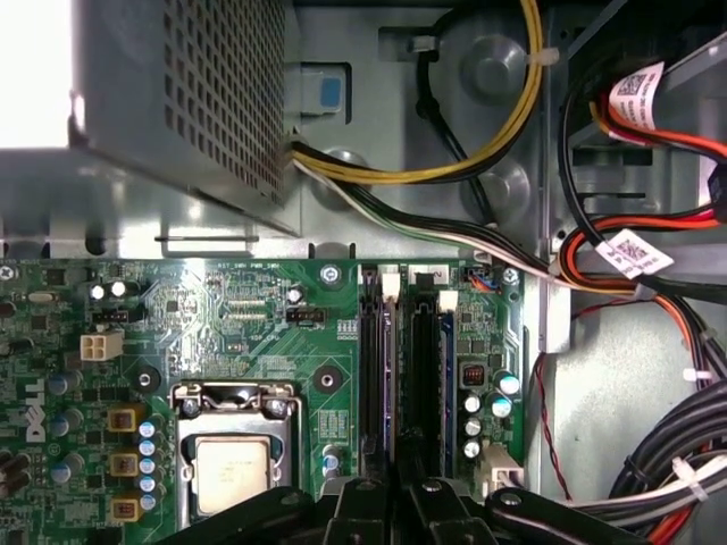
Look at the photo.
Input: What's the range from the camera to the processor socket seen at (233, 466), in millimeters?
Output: Approximately 179 millimeters
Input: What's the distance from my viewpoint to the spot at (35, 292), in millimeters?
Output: Approximately 183 millimeters
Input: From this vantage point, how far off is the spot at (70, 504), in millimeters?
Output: Approximately 185 millimeters
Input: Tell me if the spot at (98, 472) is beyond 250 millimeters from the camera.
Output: No
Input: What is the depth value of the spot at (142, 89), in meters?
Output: Approximately 0.05 meters
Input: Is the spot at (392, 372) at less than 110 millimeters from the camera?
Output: No
